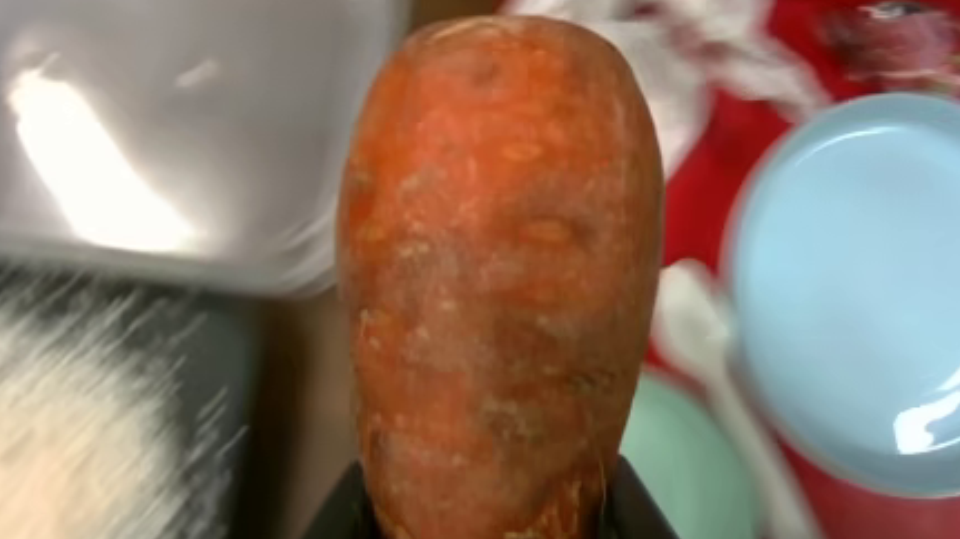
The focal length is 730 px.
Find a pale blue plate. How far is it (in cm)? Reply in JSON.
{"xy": [916, 252], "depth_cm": 35.0}
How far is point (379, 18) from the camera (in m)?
0.344
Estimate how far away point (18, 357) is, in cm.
31.5
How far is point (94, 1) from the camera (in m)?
0.338
